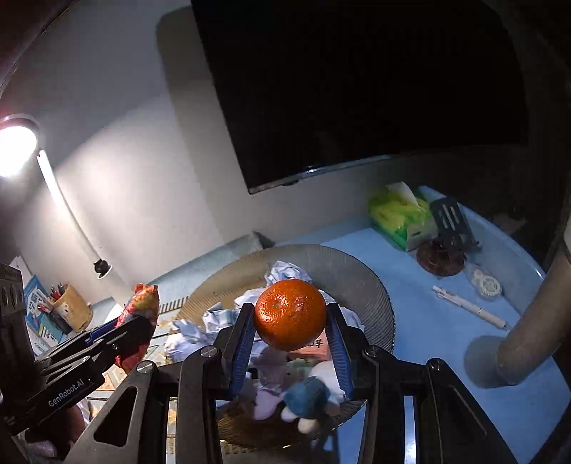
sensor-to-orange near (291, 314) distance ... 108 mm
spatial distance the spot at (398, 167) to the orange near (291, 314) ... 472 mm
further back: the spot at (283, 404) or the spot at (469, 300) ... the spot at (469, 300)
